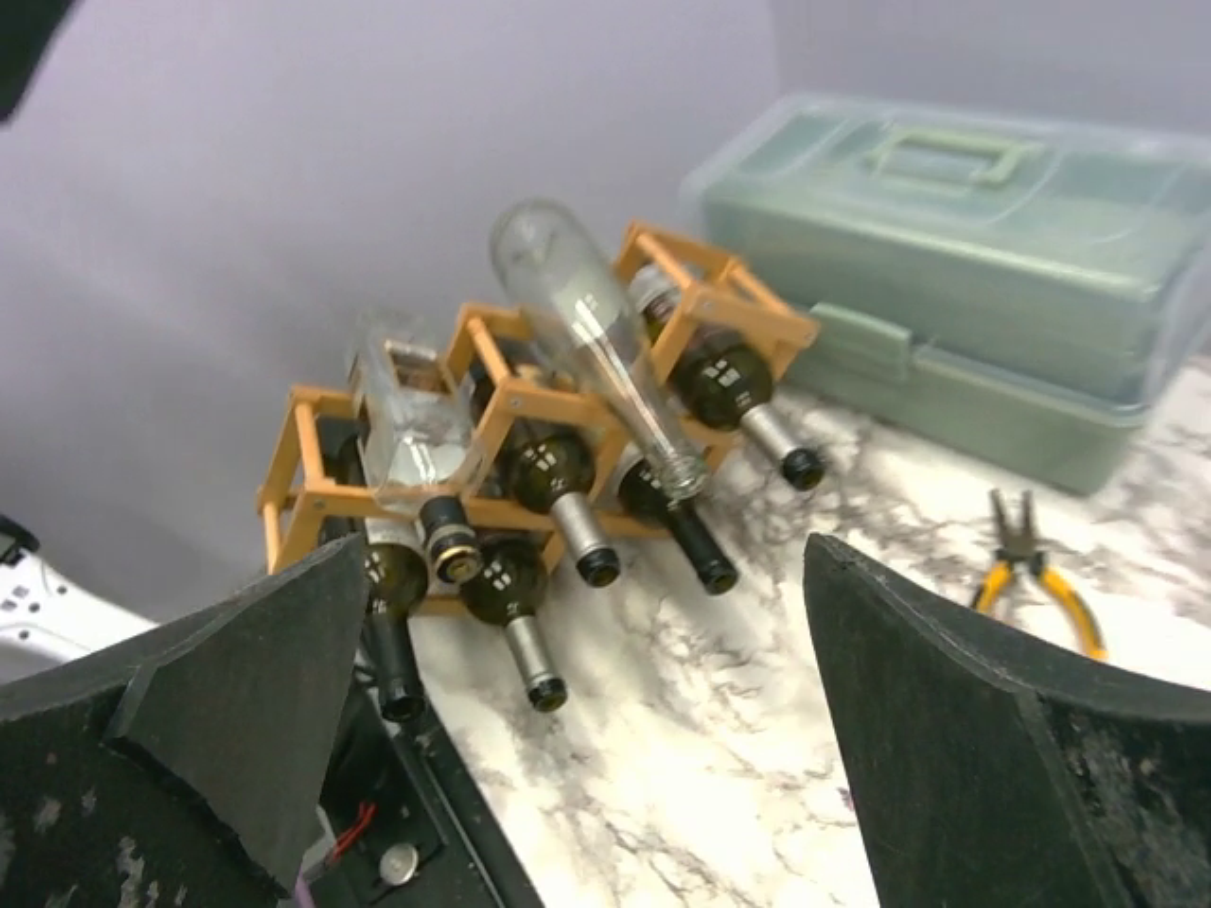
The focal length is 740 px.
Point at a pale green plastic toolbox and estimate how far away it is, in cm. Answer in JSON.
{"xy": [1003, 275], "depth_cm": 51.5}
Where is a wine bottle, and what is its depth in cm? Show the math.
Position in the image: (640, 496)
Opposite edges: (619, 468), (735, 582)
Span in the image = √((735 - 619)² + (582 - 468)²) = 163 px
Physical span ≈ 13.3 cm
Distance from the camera = focal length × physical span / span in the image = 740 × 13.3 / 163 = 60.4 cm
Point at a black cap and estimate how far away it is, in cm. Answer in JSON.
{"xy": [598, 566], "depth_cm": 48.9}
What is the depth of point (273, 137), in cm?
60.3
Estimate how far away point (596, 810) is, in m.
0.55
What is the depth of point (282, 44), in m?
0.57
